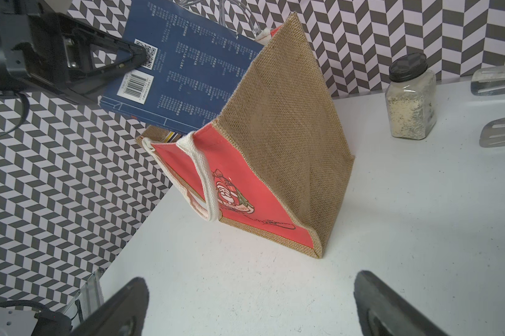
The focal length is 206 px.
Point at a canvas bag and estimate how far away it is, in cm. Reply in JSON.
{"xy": [278, 130], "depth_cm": 23.1}
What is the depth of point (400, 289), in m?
0.227
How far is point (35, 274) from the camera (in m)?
0.574
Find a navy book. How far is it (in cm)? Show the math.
Location: (183, 72)
Edge pixels: (147, 122), (200, 16)
Apparent span = √((200 - 147)² + (122 - 16)²) = 119 px
Physical span ≈ 15.0 cm
Distance from the camera = focal length × physical span / apparent span = 206 × 15.0 / 119 = 26.0 cm
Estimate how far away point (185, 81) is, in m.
0.266
